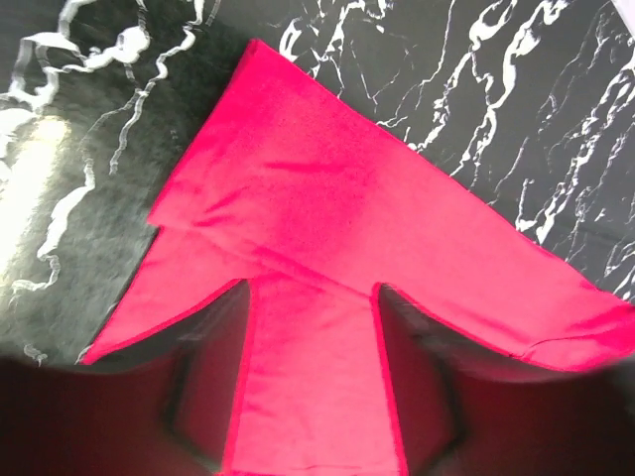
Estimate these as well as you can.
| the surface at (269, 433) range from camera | 336 millimeters |
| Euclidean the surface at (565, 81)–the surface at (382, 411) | 347 millimeters |
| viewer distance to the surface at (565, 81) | 333 millimeters |
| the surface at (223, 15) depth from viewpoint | 216 millimeters |
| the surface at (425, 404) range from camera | 92 millimeters |
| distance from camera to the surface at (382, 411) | 384 millimeters |
